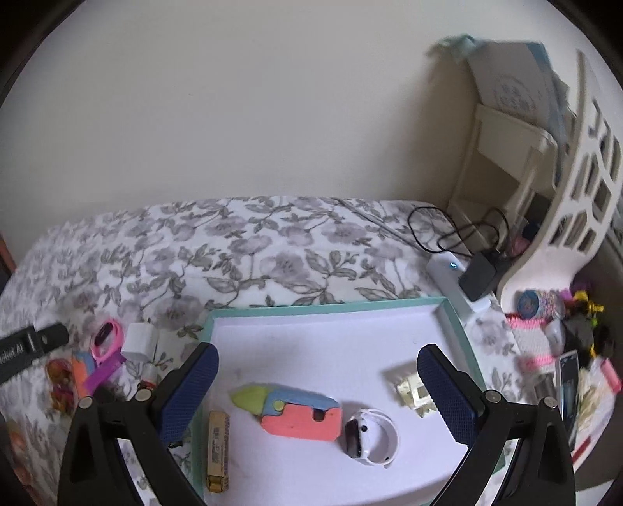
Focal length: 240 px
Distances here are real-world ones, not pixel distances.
Point (463, 144) and point (274, 114) sit about 44.1 cm from each other.
The photo places point (205, 167) at a depth of 43.5 cm.
The camera is separated from point (367, 455) by 15.4 cm.
Measured point to point, point (170, 92) and point (327, 111) are 32.9 cm apart.
Given point (463, 144) and point (170, 92), the farther one from the lens is point (463, 144).
Straight-line distance, point (367, 455) to point (205, 167): 54.7 cm.
